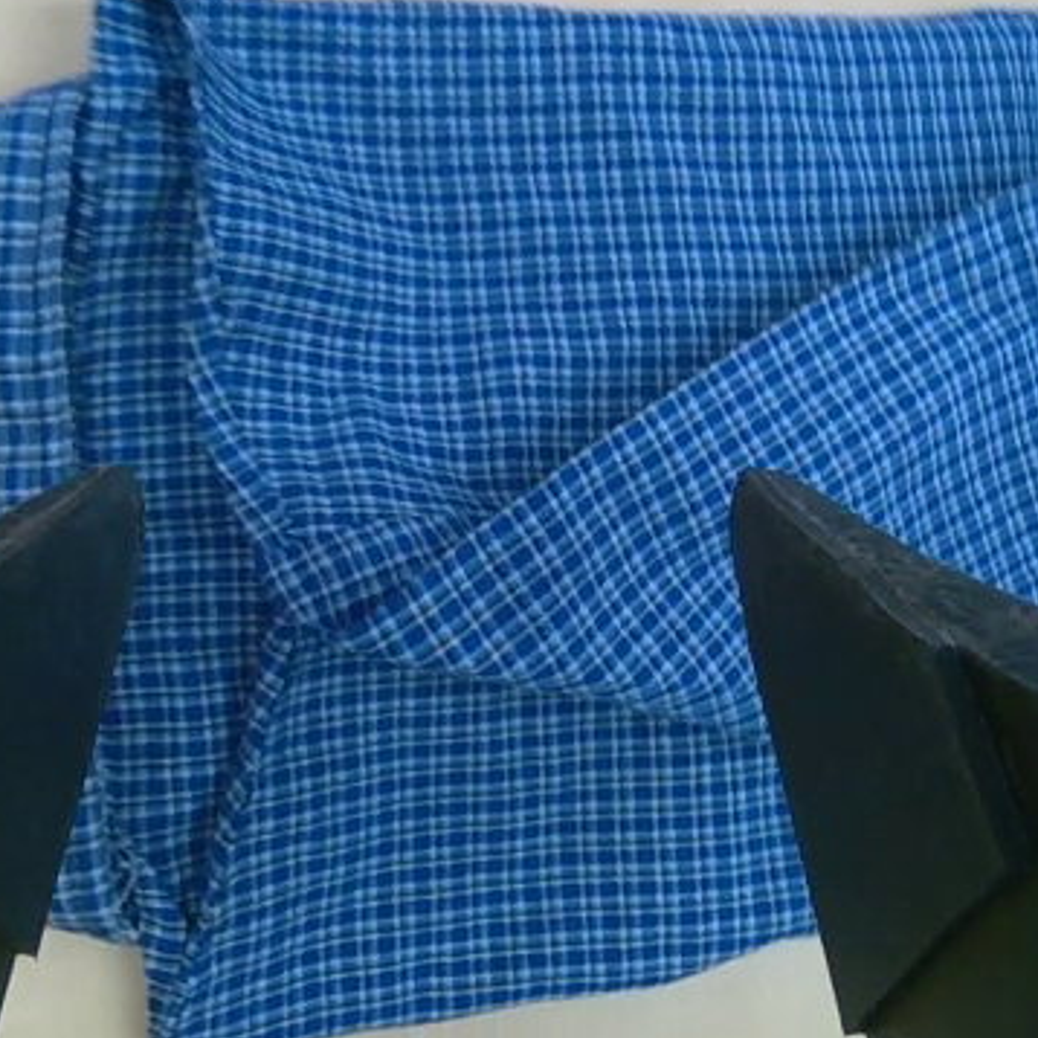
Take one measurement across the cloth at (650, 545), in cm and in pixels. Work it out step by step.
Physical span ≈ 23.7 cm
Edges: (650, 15), (650, 981)
Span in pixels = 981 − 15 = 966 px
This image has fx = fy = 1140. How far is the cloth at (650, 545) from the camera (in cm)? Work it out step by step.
Distance from the camera = focal length × physical span ÷ span in pixels = 1140 × 23.7 ÷ 966 = 28.0 cm
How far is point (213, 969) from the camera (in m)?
0.24
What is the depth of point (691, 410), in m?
0.26
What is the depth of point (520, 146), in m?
0.28
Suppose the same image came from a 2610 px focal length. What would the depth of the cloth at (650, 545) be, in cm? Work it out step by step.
Distance from the camera = focal length × physical span ÷ span in pixels = 2610 × 23.7 ÷ 966 = 64.0 cm
